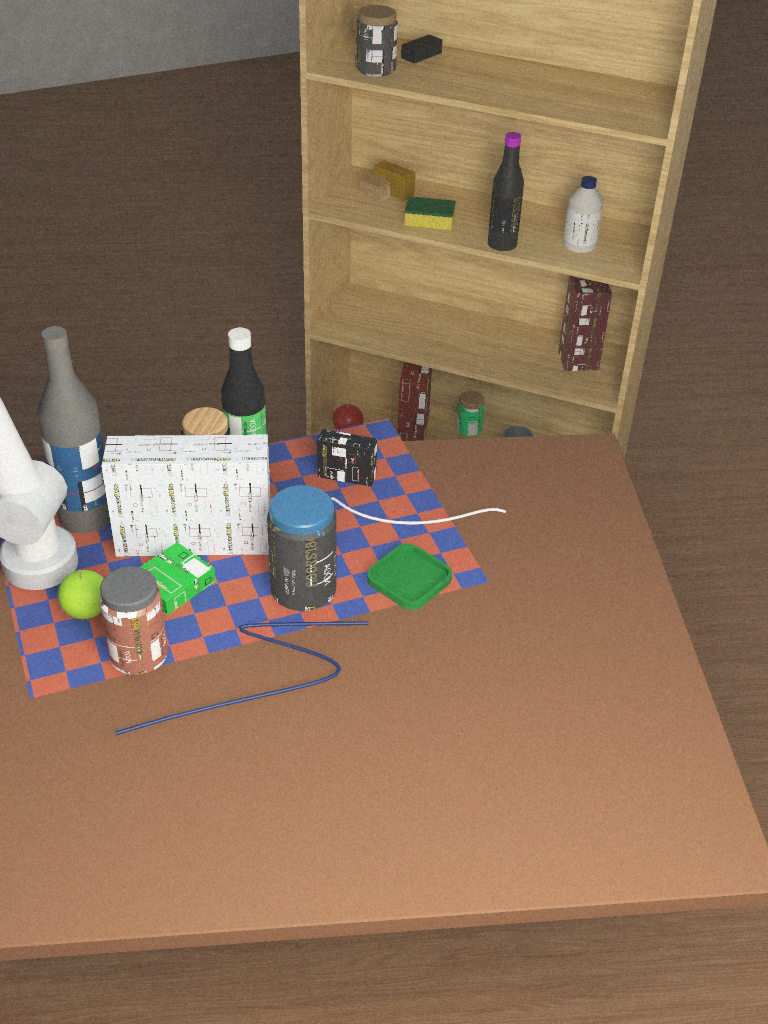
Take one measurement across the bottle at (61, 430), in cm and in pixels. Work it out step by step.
Physical span ≈ 7.5 cm
Edges: (41, 434), (99, 424)
Span in pixels = √((99 − 41)² + (434 − 424)²) = 59 px
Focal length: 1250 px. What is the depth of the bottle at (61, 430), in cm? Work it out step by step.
Distance = focal length × physical span ÷ span in pixels = 1250 × 7.5 ÷ 59 = 158.9 cm
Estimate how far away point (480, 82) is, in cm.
238.5
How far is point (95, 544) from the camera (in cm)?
169.6
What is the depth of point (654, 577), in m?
1.680
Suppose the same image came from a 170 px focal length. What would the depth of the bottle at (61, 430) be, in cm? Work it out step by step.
Distance = focal length × physical span ÷ span in pixels = 170 × 7.5 ÷ 59 = 21.6 cm
